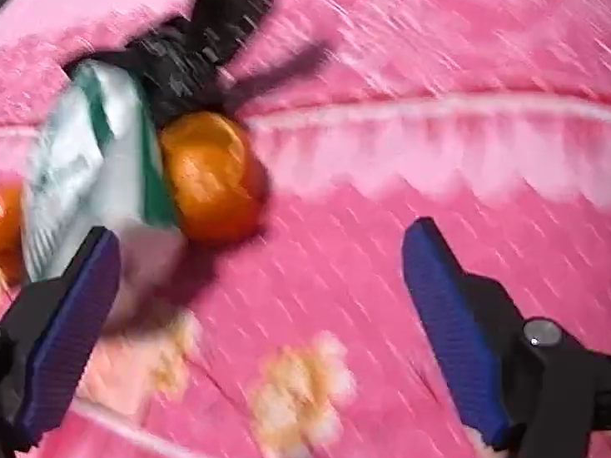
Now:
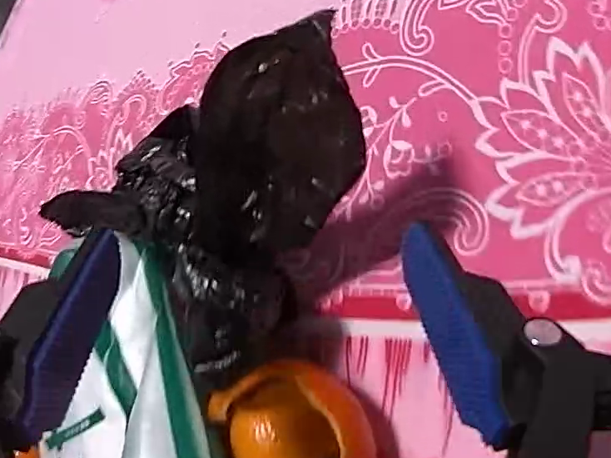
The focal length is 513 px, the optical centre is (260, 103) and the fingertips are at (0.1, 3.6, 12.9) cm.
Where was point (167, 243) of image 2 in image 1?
[151, 70]
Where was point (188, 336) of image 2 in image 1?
[156, 109]
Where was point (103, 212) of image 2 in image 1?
[113, 55]
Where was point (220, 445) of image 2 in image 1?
[165, 163]
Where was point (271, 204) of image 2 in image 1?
[223, 26]
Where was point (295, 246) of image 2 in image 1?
[227, 63]
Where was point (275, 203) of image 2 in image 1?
[222, 32]
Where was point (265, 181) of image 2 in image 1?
[220, 20]
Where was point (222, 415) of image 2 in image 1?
[170, 148]
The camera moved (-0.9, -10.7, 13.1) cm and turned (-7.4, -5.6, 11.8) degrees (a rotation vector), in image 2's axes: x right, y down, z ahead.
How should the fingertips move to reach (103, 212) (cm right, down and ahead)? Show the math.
Same point in image 1: (113, 55)
Lens distortion: small
Corrected for the turn = (113, 55) rotated by (7.4, 5.6, -11.8) degrees = (150, 15)
Disparity in y = 15 - 212 = -197 px
Pixels from centre = 15 - 103 = -88 px
Depth = (focal length * move down - pixels from centre * move ahead) / disparity = (513 * (-10.7) - (-88) * 13.1) / (-197) = (-5489.1 - (-1152.8)) / (-197) = -4336.3 / (-197) = 22.0 cm
Right of the camera: about -7.1 cm
Down from the camera: about 4.9 cm
From the fingertips = (right, down, depth) - fingertips = (-7.1, 4.9, 22.0) - (0.1, 3.6, 12.9) = (-7.2, 1.3, 9.1) cm
Would closing now pinch that exact spot? no
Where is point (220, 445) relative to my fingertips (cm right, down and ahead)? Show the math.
Same point in image 1: (165, 163)
Lens distortion: too large to triangulate
Estimated depth: about 13.7 cm
Right of the camera: about -1.3 cm
Down from the camera: about 11.0 cm
From the fingertips = (right, down, depth) - fingertips = (-1.3, 11.0, 13.7) - (0.1, 3.6, 12.9) = (-1.4, 7.4, 0.8) cm
Would closing now pinch that exact spot? no
